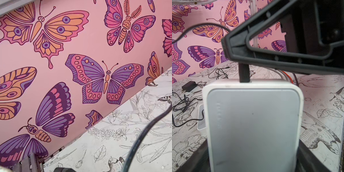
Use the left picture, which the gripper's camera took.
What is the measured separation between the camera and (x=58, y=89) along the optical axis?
1.994 ft

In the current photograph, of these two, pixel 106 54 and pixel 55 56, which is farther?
pixel 106 54

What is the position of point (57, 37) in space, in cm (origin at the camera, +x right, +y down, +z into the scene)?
(-8.0, -13.5, 57.7)

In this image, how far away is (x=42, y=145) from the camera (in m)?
0.627

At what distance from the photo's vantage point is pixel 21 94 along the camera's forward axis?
0.577m

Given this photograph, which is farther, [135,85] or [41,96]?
[135,85]

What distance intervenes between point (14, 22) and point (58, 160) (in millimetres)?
368

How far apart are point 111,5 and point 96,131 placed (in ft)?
1.243

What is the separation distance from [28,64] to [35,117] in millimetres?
151

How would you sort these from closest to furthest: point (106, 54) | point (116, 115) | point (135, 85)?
point (116, 115), point (106, 54), point (135, 85)

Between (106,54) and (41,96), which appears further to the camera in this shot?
(106,54)

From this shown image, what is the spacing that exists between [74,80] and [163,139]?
331 millimetres

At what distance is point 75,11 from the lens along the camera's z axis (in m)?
0.578

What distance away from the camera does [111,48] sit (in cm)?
63.5

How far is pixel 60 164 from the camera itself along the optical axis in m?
0.507

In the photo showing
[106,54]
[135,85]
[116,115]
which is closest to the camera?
[116,115]

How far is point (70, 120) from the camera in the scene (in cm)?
64.0

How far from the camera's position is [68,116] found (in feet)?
2.082

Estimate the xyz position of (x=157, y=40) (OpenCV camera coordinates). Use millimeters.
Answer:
(278, -165, 690)

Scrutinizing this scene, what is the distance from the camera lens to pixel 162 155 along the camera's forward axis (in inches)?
14.30

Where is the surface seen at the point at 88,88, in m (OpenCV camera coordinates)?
(0.011, 0.008, 0.637)

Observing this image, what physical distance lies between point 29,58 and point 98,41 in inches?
8.47

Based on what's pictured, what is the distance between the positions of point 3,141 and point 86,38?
381 mm
